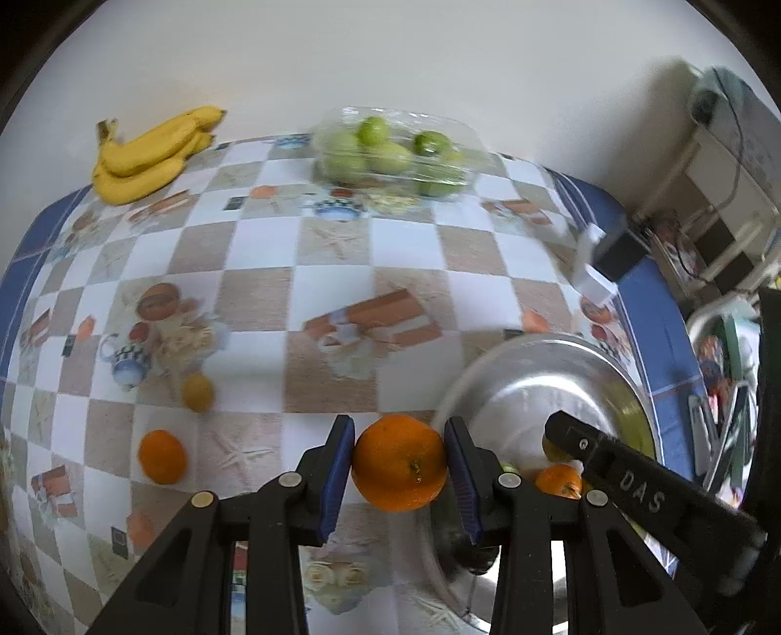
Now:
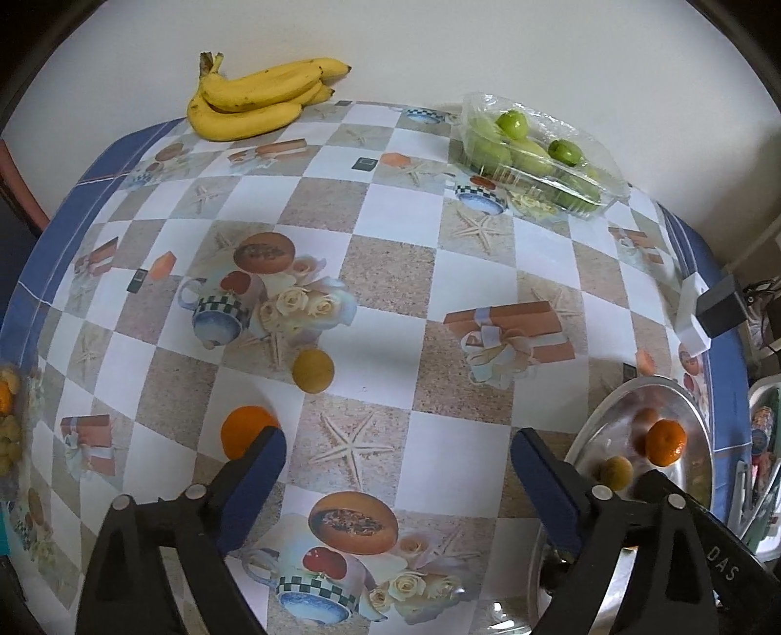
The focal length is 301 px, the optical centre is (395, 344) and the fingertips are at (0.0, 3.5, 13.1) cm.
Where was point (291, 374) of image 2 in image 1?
[185, 400]
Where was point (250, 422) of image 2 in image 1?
[158, 445]
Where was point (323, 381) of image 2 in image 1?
[207, 401]
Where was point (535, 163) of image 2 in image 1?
[390, 163]
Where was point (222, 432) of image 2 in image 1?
[140, 459]
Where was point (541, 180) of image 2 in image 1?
[398, 177]
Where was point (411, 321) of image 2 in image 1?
[274, 335]
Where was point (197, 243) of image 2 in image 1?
[109, 304]
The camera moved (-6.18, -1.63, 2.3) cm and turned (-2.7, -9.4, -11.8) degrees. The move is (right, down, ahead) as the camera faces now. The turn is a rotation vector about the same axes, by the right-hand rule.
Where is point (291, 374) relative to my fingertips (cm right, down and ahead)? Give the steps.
In image 1: (185, 400)
Lens distortion: too large to triangulate
Estimated depth: about 18.4 cm
Right of the camera: about -6.7 cm
Down from the camera: about 1.9 cm
From the fingertips = (right, down, depth) - fingertips = (-6.7, 1.9, 18.4) - (0.0, 3.5, 13.1) = (-6.7, -1.6, 5.3) cm
Between the fingers? no
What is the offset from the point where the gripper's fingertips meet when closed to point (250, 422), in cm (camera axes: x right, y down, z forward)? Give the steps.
In image 1: (158, 445)
Lens distortion: too large to triangulate
Estimated depth: about 14.4 cm
Right of the camera: about -7.8 cm
Down from the camera: about 4.2 cm
From the fingertips = (right, down, depth) - fingertips = (-7.8, 4.2, 14.4) - (0.0, 3.5, 13.1) = (-7.8, 0.7, 1.3) cm
Between the fingers? no
